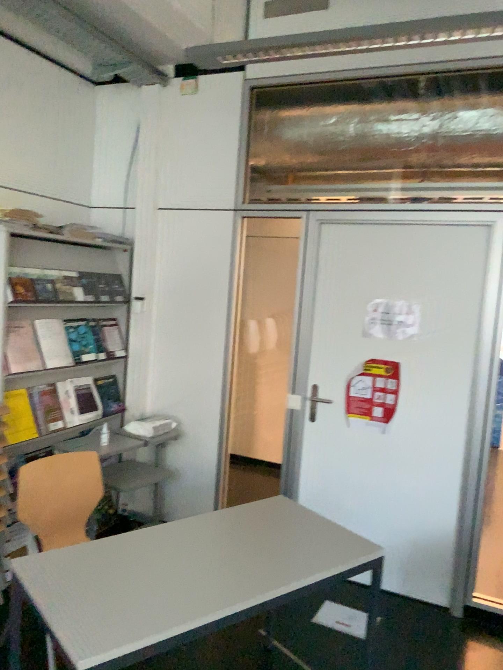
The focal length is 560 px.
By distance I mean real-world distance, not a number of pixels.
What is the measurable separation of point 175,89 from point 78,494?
8.26 feet

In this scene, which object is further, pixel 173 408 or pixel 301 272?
pixel 173 408

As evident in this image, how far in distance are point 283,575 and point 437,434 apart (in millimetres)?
1495

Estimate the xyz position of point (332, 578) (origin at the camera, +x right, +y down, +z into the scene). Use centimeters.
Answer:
(29, 89, 197)

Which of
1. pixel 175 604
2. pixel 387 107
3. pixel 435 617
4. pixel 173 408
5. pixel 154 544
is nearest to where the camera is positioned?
pixel 175 604

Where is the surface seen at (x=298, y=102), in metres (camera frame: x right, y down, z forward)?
(0.30, -1.40, 3.45)

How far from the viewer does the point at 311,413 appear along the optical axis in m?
3.32

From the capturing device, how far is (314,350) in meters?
3.30

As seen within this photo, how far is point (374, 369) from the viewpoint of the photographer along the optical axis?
3.15m

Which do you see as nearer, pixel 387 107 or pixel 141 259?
pixel 387 107

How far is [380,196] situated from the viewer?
12.1ft

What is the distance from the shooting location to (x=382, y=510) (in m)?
3.17

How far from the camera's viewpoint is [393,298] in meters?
3.10

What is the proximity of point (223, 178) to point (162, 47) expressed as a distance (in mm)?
798

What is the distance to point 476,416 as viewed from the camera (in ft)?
9.63

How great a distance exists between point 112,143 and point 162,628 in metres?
3.14

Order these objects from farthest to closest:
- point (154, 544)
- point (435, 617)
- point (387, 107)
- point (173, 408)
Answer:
point (173, 408), point (387, 107), point (435, 617), point (154, 544)

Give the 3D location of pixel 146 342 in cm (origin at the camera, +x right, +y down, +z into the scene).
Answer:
(-69, 10, 370)

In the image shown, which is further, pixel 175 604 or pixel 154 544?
pixel 154 544

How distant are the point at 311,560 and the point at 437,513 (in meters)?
1.33

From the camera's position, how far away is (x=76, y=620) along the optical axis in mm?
1556

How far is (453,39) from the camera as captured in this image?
2.04m

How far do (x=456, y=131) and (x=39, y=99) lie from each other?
96.7 inches
